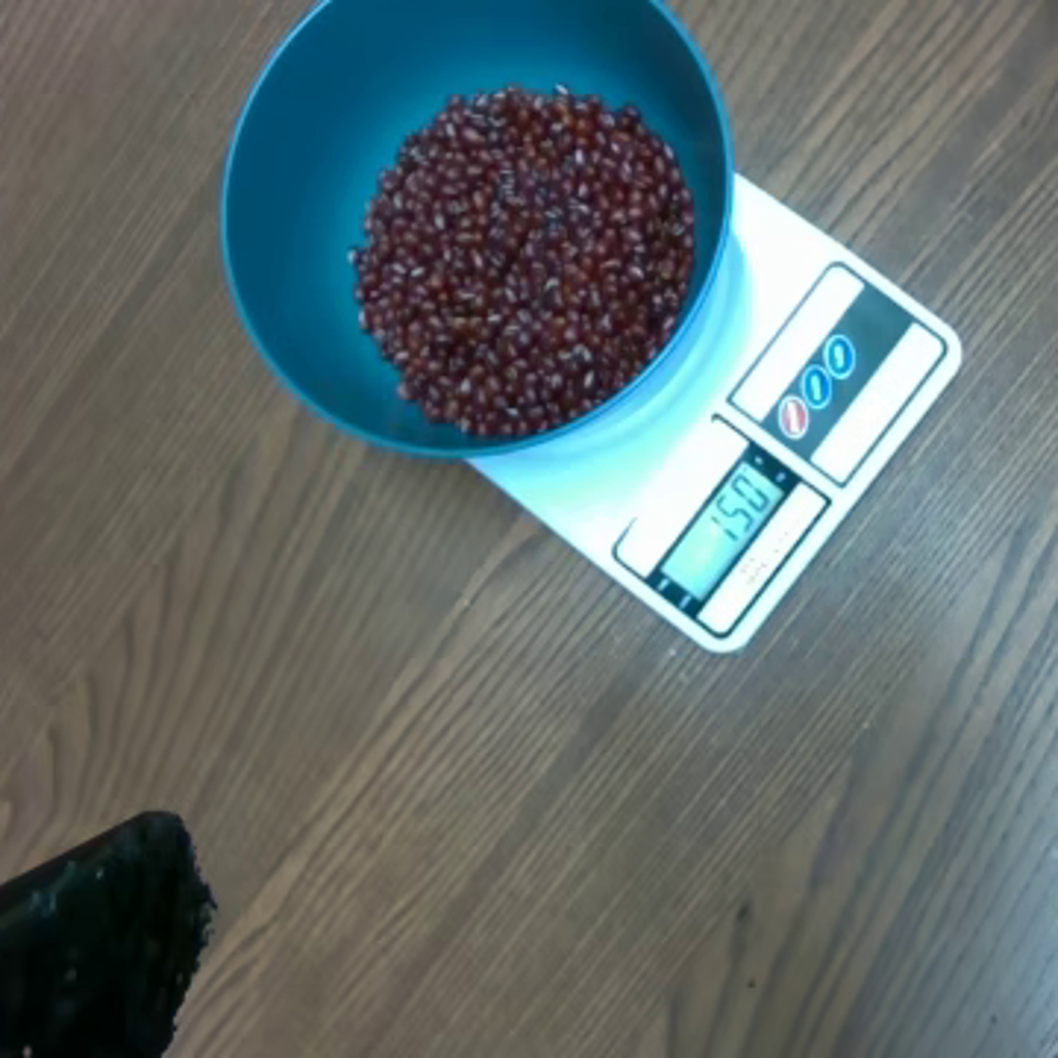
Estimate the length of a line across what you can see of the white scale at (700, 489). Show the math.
Actual size ≈ 15.3 cm
Edge pixels: (599, 568), (846, 250)
Size in the image = sqrt((846 - 599)^2 + (568 - 250)^2) = 403 px
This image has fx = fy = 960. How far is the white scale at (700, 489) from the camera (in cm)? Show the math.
Distance = focal length * actual size / size in the image = 960 * 15.3 / 403 = 36.4 cm
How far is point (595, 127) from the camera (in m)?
0.348
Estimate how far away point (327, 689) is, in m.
0.401
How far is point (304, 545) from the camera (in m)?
0.407
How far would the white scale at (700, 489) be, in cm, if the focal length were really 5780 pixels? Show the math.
Distance = focal length * actual size / size in the image = 5780 * 15.3 / 403 = 219.4 cm
